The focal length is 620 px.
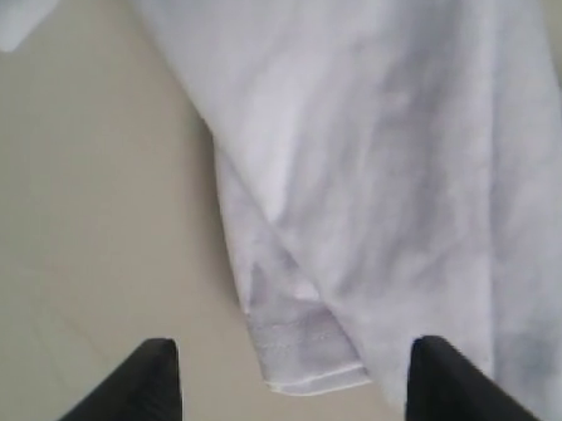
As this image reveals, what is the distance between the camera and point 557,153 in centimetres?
21.5

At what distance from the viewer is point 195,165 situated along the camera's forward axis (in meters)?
0.224

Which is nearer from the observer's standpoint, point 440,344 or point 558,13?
point 440,344

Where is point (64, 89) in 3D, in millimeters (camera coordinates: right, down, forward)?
(-75, -42, 217)

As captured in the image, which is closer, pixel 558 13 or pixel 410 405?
pixel 410 405

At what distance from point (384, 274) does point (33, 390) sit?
14.8cm

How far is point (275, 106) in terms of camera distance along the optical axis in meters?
0.218

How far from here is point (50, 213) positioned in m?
0.233

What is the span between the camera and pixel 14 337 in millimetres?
247

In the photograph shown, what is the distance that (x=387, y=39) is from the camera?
21.4 centimetres

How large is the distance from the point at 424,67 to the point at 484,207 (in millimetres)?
54

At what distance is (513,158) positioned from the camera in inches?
8.54

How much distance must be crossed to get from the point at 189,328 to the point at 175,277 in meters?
0.022

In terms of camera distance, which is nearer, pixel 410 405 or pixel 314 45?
pixel 410 405

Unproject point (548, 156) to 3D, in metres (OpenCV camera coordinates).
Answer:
(0.093, -0.019, 0.216)

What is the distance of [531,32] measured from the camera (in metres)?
0.206

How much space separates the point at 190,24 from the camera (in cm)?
21.0

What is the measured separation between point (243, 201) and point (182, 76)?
0.049 metres

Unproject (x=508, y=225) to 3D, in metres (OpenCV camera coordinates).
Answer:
(0.082, 0.005, 0.223)

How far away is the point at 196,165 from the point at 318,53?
59 mm

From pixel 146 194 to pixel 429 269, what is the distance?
0.107 meters
